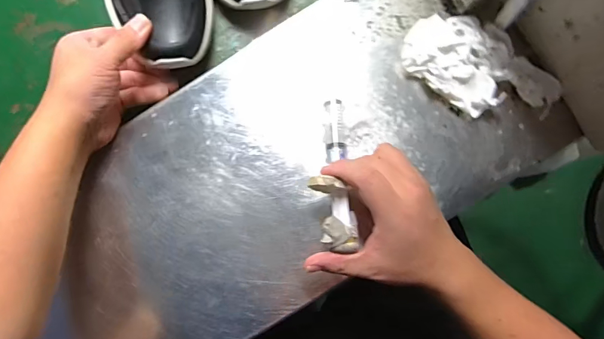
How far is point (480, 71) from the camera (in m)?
0.34
